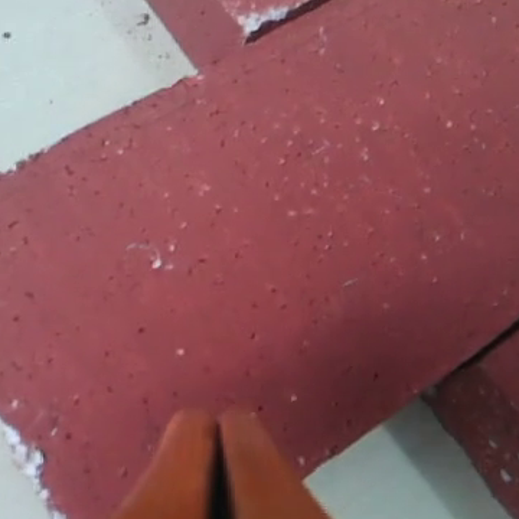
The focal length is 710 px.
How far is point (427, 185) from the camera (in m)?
0.219
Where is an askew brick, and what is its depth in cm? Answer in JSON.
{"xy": [303, 229], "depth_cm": 20.8}
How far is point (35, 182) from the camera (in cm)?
20.3
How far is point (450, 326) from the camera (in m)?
0.204
